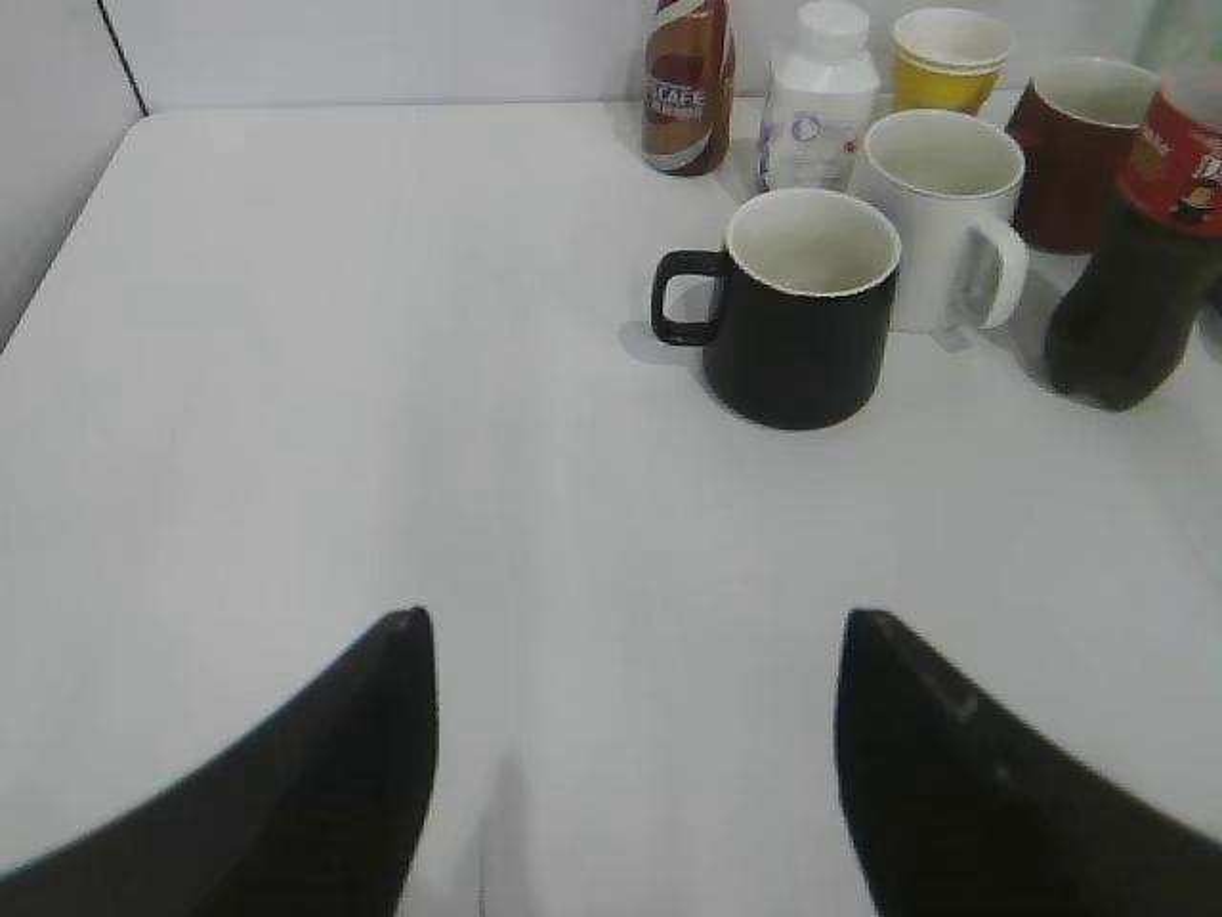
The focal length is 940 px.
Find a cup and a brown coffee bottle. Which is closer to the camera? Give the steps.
Cup: pixel (791, 339), depth ~ 41.7 cm
Brown coffee bottle: pixel (690, 52), depth ~ 55.8 cm
Compare the depths: 41.7 < 55.8
Closer to the camera: cup
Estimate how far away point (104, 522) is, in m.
0.42
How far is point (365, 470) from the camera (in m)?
0.44
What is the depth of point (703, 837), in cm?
32.6
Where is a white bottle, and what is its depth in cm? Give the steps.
Position in the image: (825, 77)
Edge pixels: (769, 88), (873, 106)
Apparent size = sqrt((873 - 769)**2 + (106 - 88)**2) = 106 px
Physical size ~ 5.8 cm
Distance = focal length * physical size / apparent size = 940 * 5.8 / 106 = 51.4 cm
